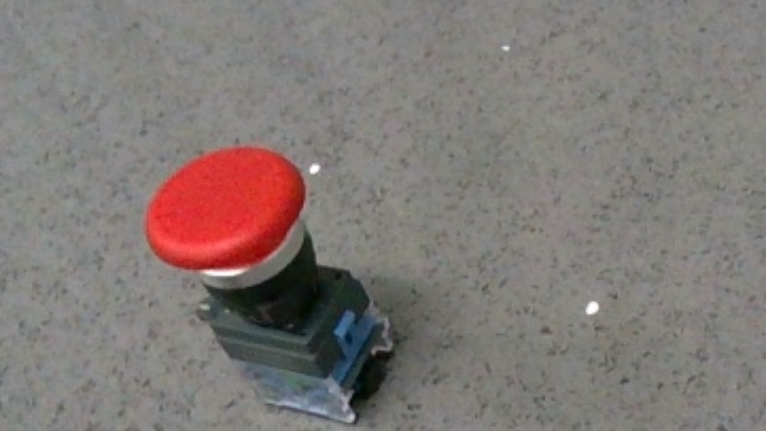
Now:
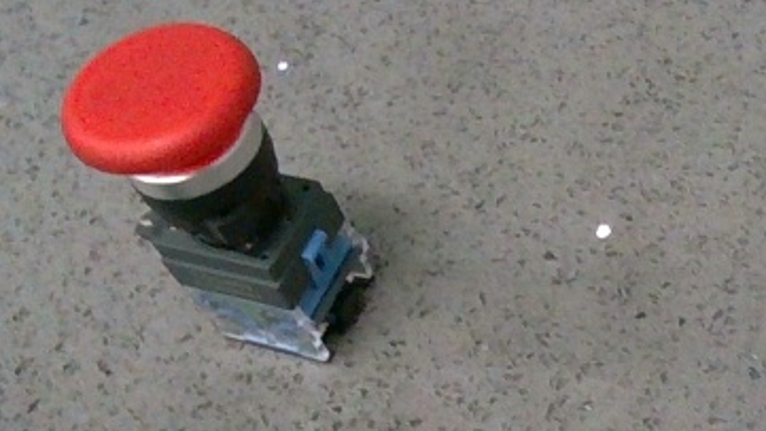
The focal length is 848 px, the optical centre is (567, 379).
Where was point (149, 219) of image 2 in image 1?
[207, 304]
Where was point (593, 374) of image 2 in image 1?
out of view
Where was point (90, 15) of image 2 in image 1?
[148, 126]
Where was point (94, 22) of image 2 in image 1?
[152, 132]
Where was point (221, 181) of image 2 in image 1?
[271, 273]
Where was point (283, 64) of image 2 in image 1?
[315, 167]
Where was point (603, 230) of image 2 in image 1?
[592, 307]
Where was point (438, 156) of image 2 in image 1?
[449, 244]
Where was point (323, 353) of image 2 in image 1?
[350, 416]
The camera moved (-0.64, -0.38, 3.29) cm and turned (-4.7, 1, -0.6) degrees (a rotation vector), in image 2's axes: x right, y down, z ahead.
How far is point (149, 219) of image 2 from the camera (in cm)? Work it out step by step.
Match in image 1: (207, 304)
Lens distortion: small
With the camera's turn undone = (207, 304) rotated by (4.7, -1, 0.6) degrees = (187, 228)
Disparity in x = 187 - 149 = 38 px
Pixels from centre = 187 - 567 = -380 px
Depth = (focal length * move right - pixels from centre * move ahead) / disparity = (848 * (-0.64) - (-380) * 3.29) / 38 = (-542.72 - (-1250.2)) / 38 = 707.48 / 38 = 18.6 cm
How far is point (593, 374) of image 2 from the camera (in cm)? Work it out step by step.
Match in image 1: out of view, so can't triangulate
Depth by eye ≈ 21.0 cm
